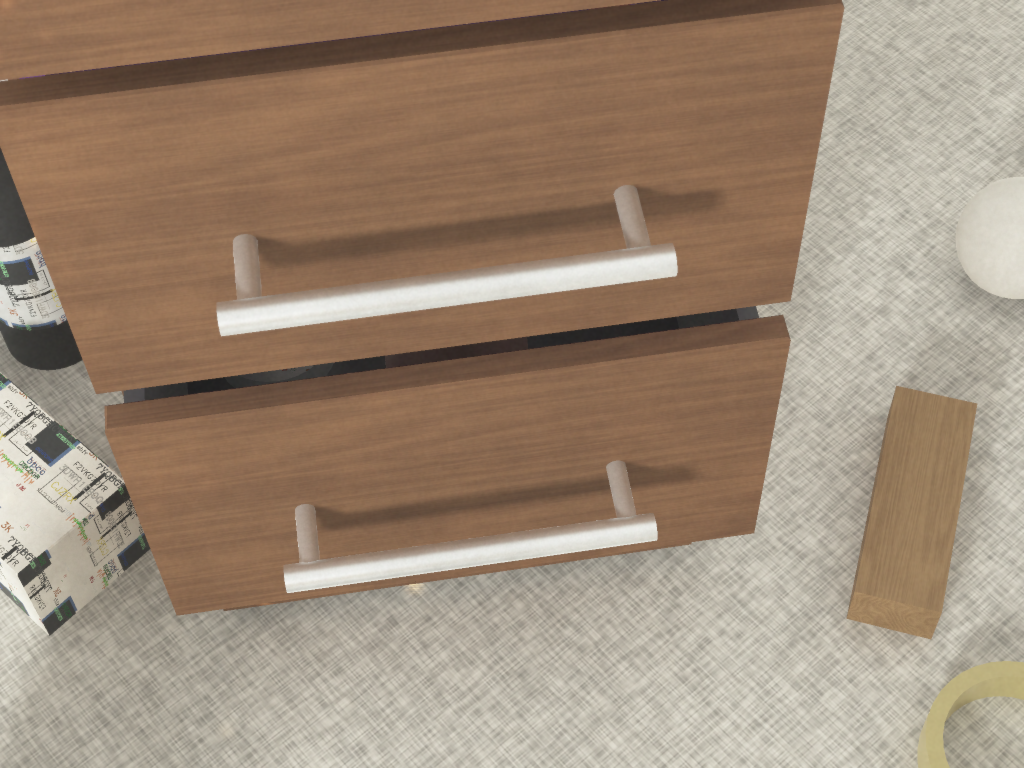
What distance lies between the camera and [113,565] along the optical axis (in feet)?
3.08

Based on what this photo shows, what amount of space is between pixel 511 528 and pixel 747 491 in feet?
0.33

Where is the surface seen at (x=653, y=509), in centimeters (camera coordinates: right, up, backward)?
(6.0, -5.3, -73.3)

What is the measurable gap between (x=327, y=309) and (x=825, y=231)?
59.5 cm

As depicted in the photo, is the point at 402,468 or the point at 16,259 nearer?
the point at 402,468

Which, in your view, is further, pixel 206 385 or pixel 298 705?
pixel 298 705

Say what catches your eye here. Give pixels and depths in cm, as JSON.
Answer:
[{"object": "block", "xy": [913, 513], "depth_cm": 92.7}]

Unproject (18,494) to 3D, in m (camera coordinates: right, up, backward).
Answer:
(-0.256, -0.057, -0.902)

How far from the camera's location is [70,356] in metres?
1.02

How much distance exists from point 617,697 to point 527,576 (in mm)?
85

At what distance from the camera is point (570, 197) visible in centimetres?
57.0

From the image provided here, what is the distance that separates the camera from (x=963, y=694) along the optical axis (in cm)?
88.0

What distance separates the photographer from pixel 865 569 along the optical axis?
2.982ft

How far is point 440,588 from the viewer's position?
94.3cm

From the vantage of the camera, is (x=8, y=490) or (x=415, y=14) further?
(x=8, y=490)

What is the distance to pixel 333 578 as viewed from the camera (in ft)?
2.20

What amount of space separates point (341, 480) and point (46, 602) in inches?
11.86

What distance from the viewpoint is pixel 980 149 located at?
43.85 inches
